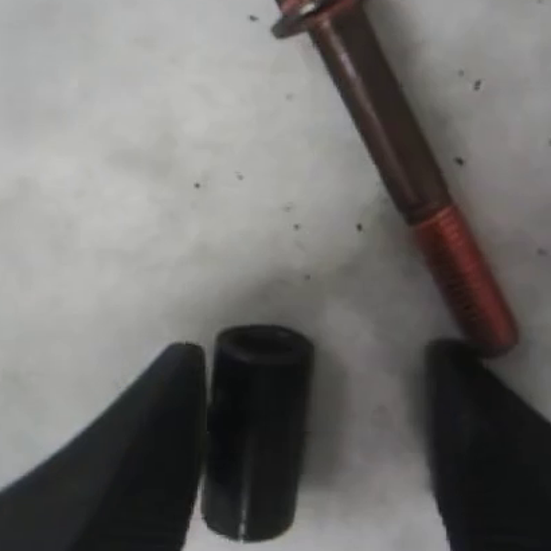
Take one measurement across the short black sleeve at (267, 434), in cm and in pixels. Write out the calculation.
Real size ≈ 1.7 cm
Endpoints: (208, 428), (304, 438)
Size in the image = √((304 − 208)² + (438 − 428)²) = 97 px
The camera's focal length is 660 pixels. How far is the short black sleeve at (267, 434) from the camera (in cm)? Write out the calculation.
Distance = focal length × real size / size in the image = 660 × 1.7 / 97 = 11.6 cm
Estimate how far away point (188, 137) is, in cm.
12.8
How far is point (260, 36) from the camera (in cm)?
12.3
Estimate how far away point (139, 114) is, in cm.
13.0
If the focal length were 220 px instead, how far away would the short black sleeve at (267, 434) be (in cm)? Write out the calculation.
Distance = focal length × real size / size in the image = 220 × 1.7 / 97 = 3.9 cm
